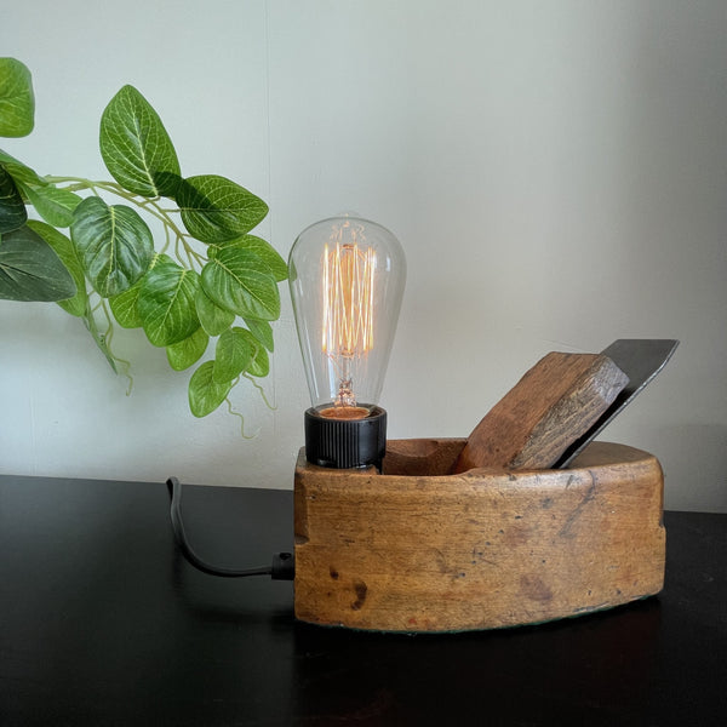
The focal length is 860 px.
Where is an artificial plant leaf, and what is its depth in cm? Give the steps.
Position in the image: (138, 146)
Opposite edges: (116, 93), (160, 195)
Size in pixels = sqrt((160 - 116)**2 + (195 - 93)**2) = 111 px
Actual size ~ 5.6 cm
Distance from the camera = focal length * actual size / size in pixels = 860 * 5.6 / 111 = 43.4 cm
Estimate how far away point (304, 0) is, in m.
0.618
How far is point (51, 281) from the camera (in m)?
0.407
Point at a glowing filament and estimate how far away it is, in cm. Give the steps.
Position in the image: (347, 309)
Opposite edges: (344, 405), (349, 242)
Size in pixels = sqrt((349 - 344)**2 + (405 - 242)**2) = 163 px
Actual size ~ 9.5 cm
Distance from the camera = focal length * actual size / size in pixels = 860 * 9.5 / 163 = 50.1 cm
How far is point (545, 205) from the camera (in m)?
0.616
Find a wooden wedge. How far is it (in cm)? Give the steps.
Position in the image: (544, 412)
Opposite edges: (453, 473), (614, 364)
Size in pixels = sqrt((614 - 453)**2 + (473 - 364)**2) = 194 px
Actual size ~ 10.0 cm
Distance from the camera = focal length * actual size / size in pixels = 860 * 10.0 / 194 = 44.3 cm
